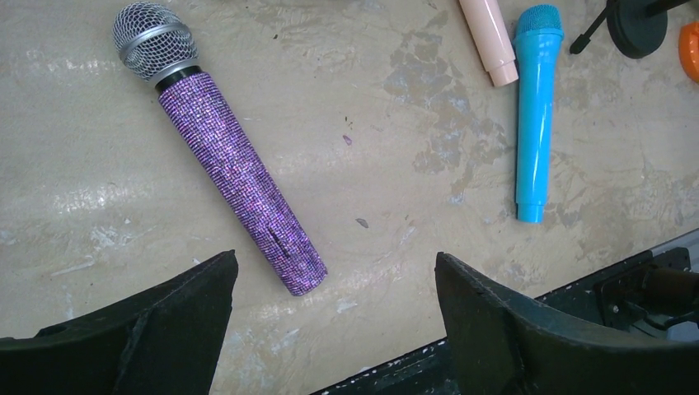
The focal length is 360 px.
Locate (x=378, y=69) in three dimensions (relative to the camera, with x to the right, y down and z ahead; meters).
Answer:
(0.023, -0.127, 0.342)

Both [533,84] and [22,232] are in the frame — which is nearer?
[22,232]

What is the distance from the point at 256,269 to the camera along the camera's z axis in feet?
0.99

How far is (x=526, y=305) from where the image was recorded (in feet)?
0.29

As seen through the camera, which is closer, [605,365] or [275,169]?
[605,365]

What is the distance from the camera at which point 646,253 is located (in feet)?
1.64

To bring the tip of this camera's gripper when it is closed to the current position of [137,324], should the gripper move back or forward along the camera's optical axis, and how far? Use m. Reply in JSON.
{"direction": "back", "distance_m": 0.071}

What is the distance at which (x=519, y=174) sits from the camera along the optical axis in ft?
1.29

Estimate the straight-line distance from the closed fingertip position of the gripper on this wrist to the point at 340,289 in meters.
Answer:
0.19

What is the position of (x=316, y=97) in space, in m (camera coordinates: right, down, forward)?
(-0.034, -0.093, 0.320)

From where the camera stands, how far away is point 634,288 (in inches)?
18.49

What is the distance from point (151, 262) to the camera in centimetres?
27.1

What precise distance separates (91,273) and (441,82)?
0.35 meters

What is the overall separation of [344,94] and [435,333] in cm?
26.0

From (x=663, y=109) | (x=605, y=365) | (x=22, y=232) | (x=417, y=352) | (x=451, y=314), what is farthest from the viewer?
(x=663, y=109)

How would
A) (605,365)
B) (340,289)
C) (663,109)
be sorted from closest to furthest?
(605,365) < (340,289) < (663,109)

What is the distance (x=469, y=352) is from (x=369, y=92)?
0.909 ft

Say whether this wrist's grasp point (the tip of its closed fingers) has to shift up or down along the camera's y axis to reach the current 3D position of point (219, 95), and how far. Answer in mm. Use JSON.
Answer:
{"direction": "up", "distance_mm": 101}

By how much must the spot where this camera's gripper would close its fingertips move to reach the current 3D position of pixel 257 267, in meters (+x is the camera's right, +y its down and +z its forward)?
(-0.075, 0.032, 0.153)

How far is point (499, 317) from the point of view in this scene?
0.09 m

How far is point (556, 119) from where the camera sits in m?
0.43

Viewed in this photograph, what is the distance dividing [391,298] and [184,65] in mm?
267

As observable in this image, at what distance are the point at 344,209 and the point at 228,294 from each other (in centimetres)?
20.1

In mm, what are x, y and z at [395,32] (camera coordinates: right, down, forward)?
(40, -167, 349)

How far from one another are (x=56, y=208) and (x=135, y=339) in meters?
0.24

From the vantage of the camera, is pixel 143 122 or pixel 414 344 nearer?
pixel 143 122

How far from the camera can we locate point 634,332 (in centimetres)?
47.2
